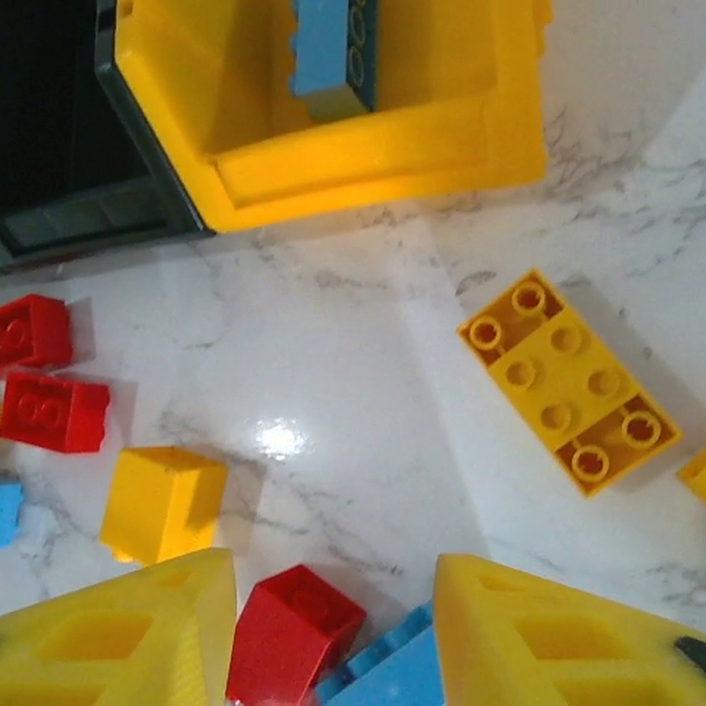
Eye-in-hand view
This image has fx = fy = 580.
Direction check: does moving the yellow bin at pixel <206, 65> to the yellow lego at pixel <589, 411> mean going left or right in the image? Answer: Right.
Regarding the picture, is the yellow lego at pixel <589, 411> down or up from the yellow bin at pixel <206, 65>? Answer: Down.
